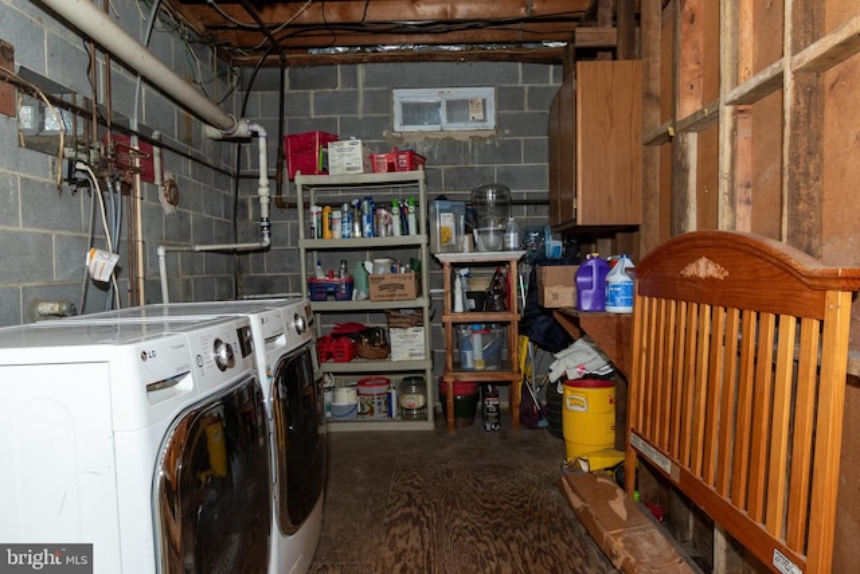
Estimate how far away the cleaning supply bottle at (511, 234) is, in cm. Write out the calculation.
Endpoints: (511, 217), (512, 250)
Real size ~ 22.0 cm
Apparent size = sqrt((512 - 511)**2 + (250 - 217)**2) = 33 px
Focal length ~ 530 px
Depth = focal length * real size / apparent size = 530 * 22.0 / 33 = 353.3 cm
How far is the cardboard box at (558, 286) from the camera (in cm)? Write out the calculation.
Endpoints: (558, 264), (558, 308)
Real size ~ 23.4 cm
Apparent size = 308 - 264 = 44 px
Depth = focal length * real size / apparent size = 530 * 23.4 / 44 = 281.9 cm
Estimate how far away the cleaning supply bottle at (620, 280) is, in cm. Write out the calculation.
Endpoints: (621, 254), (619, 313)
Real size ~ 24.5 cm
Apparent size = sqrt((621 - 619)**2 + (313 - 254)**2) = 59 px
Depth = focal length * real size / apparent size = 530 * 24.5 / 59 = 220.1 cm
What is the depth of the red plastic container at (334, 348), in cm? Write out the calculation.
Endpoints: (316, 348), (355, 348)
Real size ~ 24.6 cm
Apparent size = 355 - 316 = 39 px
Depth = focal length * real size / apparent size = 530 * 24.6 / 39 = 334.3 cm
